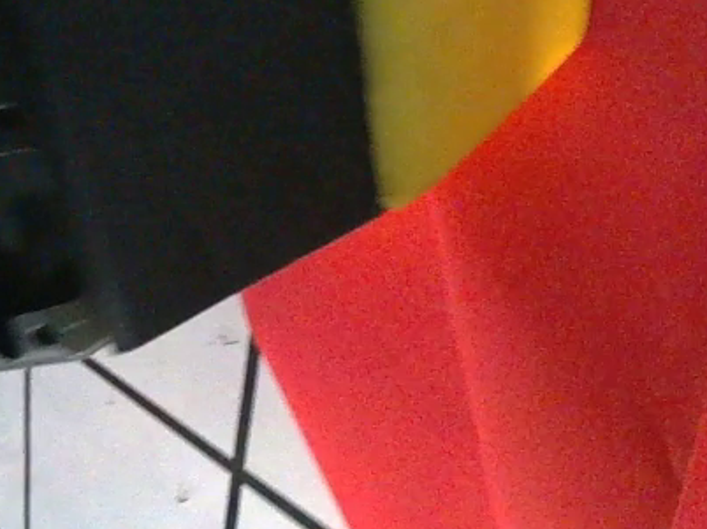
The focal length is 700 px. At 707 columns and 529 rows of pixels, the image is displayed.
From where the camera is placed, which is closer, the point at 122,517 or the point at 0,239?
the point at 0,239

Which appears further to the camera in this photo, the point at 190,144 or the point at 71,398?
the point at 71,398

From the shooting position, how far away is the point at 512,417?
0.11 meters

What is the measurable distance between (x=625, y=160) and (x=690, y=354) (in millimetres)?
26

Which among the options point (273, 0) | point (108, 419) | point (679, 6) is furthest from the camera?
point (108, 419)

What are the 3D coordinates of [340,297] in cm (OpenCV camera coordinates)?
(-0.3, 0.6, 12.6)

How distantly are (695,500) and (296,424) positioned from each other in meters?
0.07

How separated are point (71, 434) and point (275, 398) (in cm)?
9.4

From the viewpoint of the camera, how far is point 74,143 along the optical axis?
0.07 metres

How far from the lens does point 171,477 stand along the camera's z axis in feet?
0.55

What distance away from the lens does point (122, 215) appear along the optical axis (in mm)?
69

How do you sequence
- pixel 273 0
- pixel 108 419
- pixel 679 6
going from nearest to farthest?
pixel 273 0
pixel 679 6
pixel 108 419

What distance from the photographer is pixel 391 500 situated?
0.407 ft

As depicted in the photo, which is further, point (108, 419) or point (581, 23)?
point (108, 419)

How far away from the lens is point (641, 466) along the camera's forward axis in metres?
0.10

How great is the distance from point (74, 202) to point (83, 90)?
0.01m

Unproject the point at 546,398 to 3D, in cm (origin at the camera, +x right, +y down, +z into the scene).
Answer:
(2.8, 2.0, 10.3)

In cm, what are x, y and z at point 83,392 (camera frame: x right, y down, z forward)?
(-7.7, 3.7, 19.1)

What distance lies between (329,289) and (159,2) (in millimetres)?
73

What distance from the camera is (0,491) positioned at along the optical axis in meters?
0.24

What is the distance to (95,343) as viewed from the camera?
3.19 inches

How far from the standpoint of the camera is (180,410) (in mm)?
162
